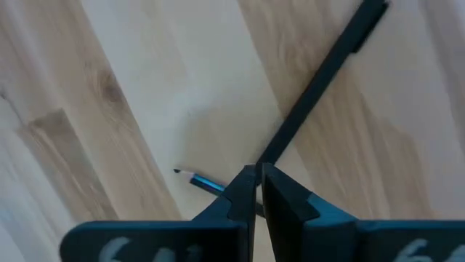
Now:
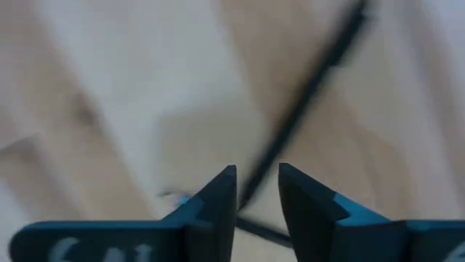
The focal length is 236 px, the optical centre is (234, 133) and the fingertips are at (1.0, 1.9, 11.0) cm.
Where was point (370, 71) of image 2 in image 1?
[384, 57]
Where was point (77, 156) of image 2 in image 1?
[101, 132]
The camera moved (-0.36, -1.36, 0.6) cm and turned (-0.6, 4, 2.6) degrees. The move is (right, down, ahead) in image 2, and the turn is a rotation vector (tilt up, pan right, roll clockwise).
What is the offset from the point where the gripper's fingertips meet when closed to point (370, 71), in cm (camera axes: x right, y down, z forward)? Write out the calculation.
Same point in image 1: (384, 57)
Lens distortion: small
Corrected for the turn = (384, 57) rotated by (0.6, -4, -2.6) degrees = (359, 51)
Disparity in y = 51 − 71 = -20 px
Pixels from centre = 51 − 133 = -82 px
Depth = (focal length × move down − pixels from centre × move ahead) ÷ disparity = (236 × (-1.36) − (-82) × 0.6) ÷ (-20) = (-320.96 − (-49.2)) ÷ (-20) = -271.76 ÷ (-20) = 13.6 cm
Right of the camera = (x − centre x) × depth ÷ focal length = (370 − 234) × 13.6 ÷ 236 = 7.8 cm
Down from the camera = (y − centre y) × depth ÷ focal length = (71 − 133) × 13.6 ÷ 236 = -3.6 cm
From the fingertips = (right, down, depth) − fingertips = (7.8, -3.6, 13.6) − (1.0, 1.9, 11.0) = (6.8, -5.5, 2.6) cm
Between the fingers? no
